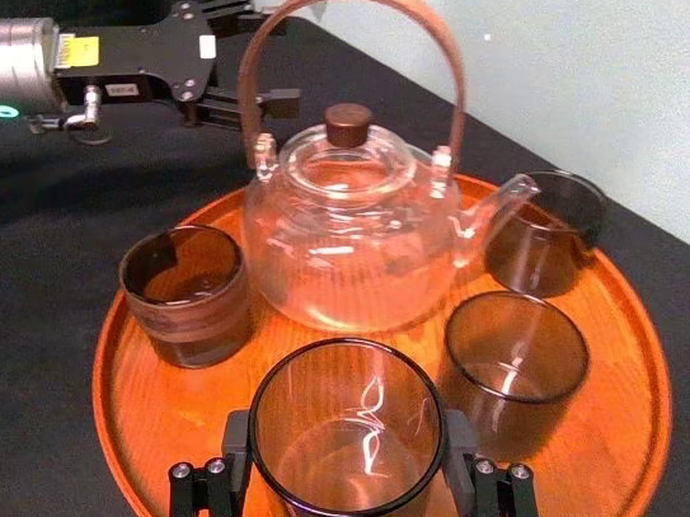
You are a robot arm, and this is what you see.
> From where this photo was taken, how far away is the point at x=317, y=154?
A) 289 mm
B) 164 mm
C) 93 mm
A
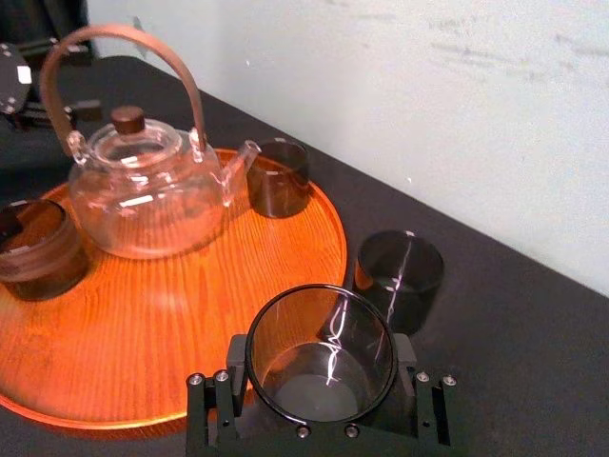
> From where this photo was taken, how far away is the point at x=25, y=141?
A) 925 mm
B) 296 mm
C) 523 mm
C
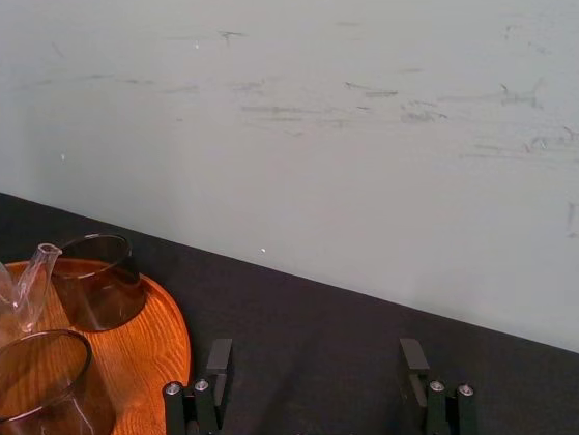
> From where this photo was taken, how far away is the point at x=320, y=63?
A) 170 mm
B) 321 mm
B
